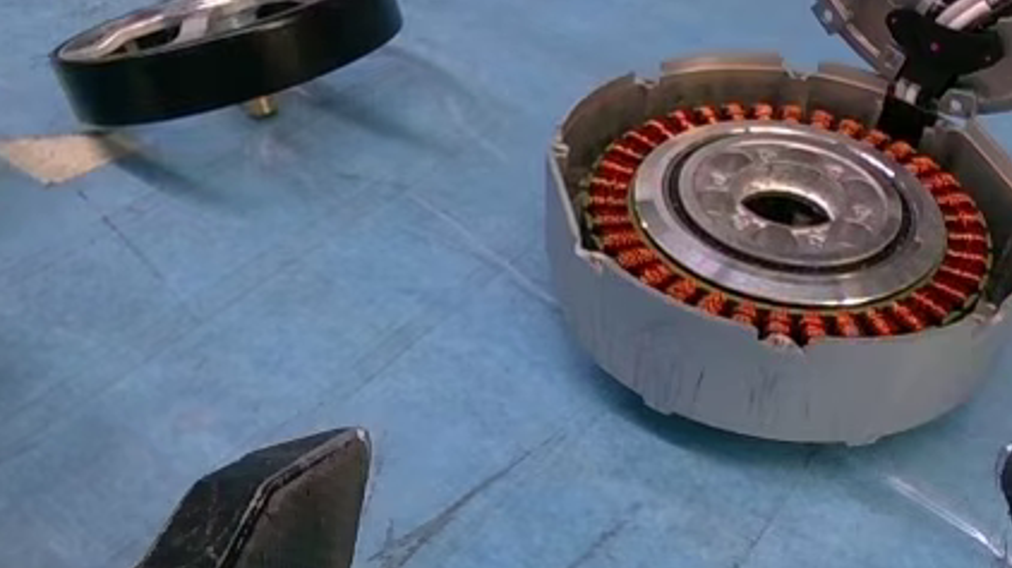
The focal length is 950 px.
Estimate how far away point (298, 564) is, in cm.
8.0
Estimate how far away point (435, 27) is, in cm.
29.2
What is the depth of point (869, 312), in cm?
16.3
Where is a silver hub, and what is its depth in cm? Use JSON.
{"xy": [790, 214], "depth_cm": 18.7}
